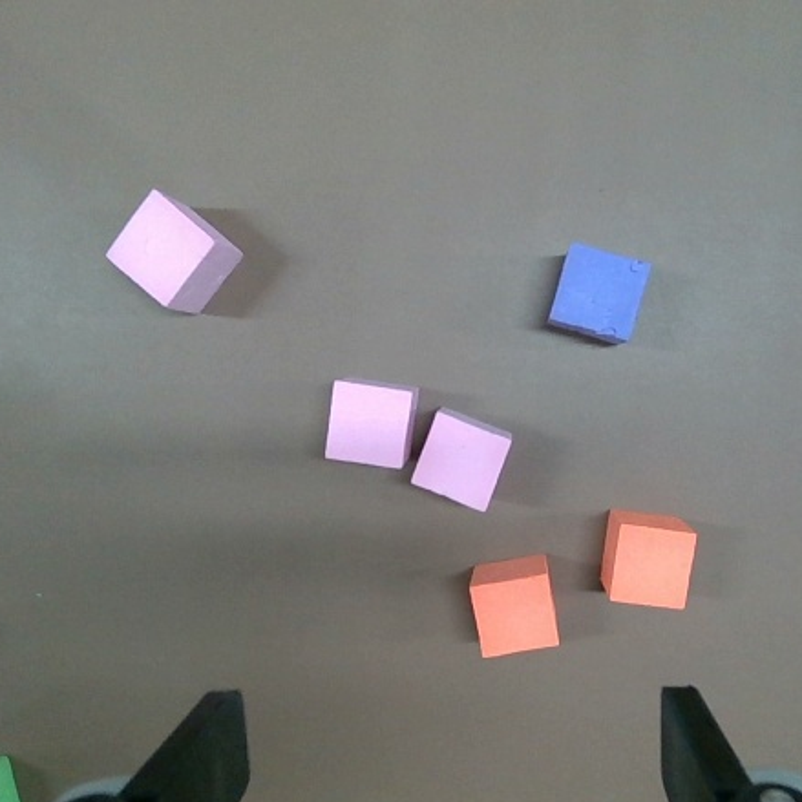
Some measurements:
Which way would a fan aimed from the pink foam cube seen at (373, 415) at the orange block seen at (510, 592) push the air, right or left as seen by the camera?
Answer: Right
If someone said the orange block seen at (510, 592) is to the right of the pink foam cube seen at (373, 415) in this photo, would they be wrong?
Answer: No
